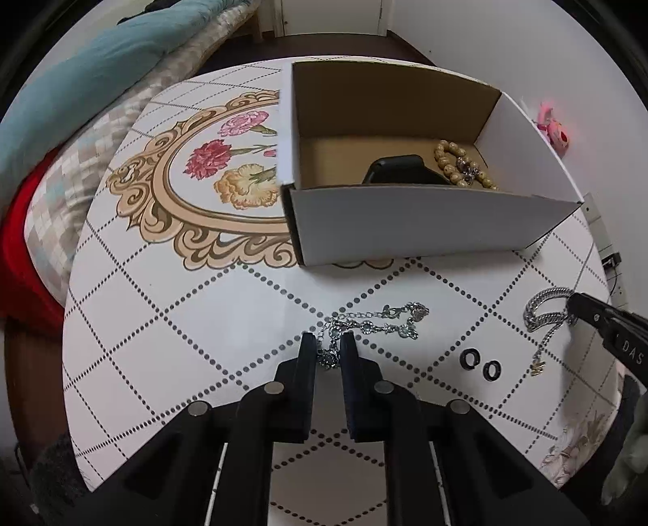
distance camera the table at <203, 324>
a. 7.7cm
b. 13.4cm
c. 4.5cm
b.
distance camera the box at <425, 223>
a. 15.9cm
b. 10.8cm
b.
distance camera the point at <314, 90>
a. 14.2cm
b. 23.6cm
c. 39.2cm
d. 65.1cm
a.
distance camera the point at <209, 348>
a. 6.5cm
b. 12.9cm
b.
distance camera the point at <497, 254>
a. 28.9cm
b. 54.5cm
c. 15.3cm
c.
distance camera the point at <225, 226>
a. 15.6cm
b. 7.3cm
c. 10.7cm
a.
